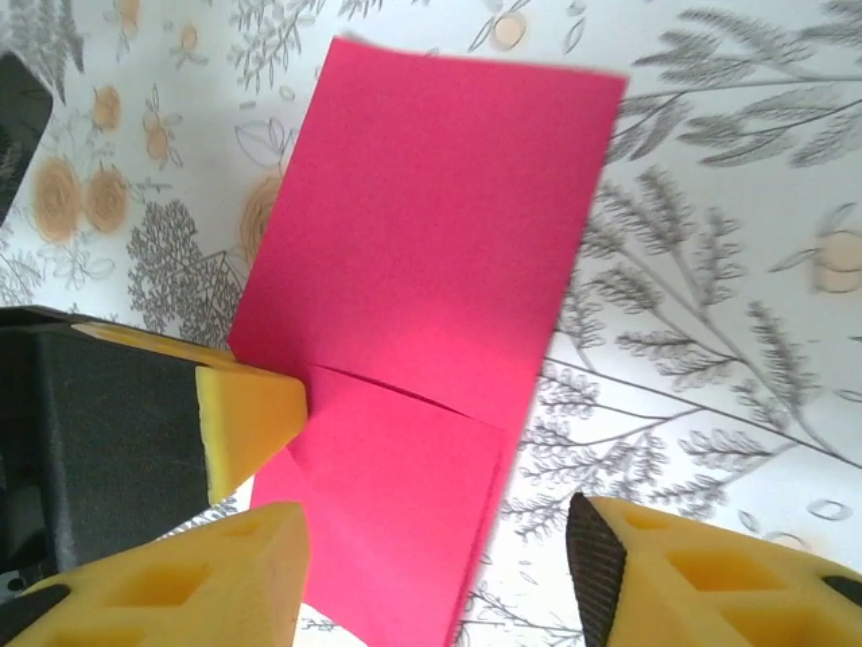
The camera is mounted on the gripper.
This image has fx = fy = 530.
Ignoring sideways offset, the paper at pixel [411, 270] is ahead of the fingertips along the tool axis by 8.2 cm.
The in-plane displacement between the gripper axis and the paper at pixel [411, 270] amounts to 0.8 cm to the left and 1.9 cm up.
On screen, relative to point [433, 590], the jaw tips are higher.
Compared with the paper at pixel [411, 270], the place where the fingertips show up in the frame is lower.
